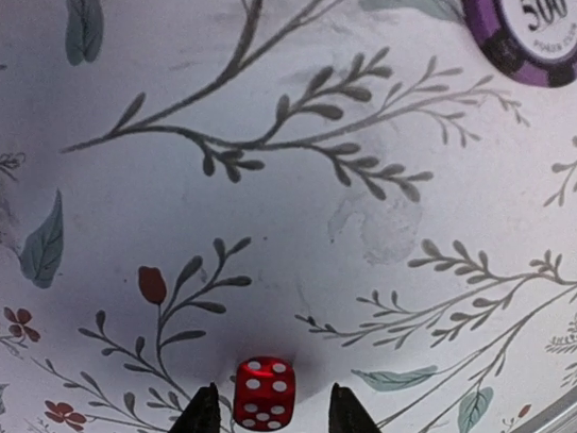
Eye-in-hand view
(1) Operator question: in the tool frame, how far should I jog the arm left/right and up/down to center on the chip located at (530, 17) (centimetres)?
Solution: Move the gripper 5.6 cm right and 10.2 cm up.
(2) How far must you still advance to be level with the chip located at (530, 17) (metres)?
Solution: 0.009 m along the approach axis.
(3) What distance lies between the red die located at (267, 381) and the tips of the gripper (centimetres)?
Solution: Roughly 1.2 cm.
